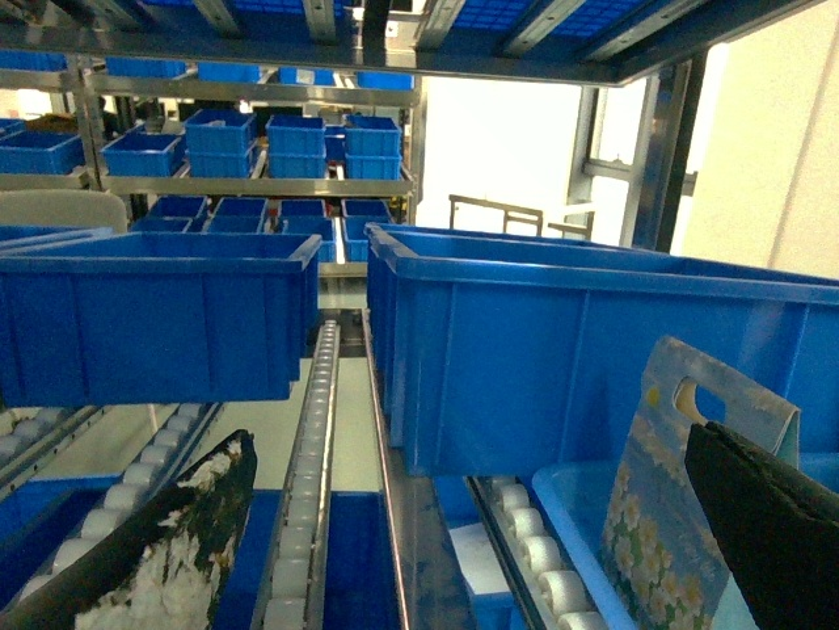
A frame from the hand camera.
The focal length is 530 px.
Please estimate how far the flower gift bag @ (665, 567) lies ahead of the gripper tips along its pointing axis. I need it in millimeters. about 97 millimeters
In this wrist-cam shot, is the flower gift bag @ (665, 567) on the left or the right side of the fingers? right
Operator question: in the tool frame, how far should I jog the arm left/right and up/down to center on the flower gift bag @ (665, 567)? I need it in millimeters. right: 112 millimeters, down: 179 millimeters
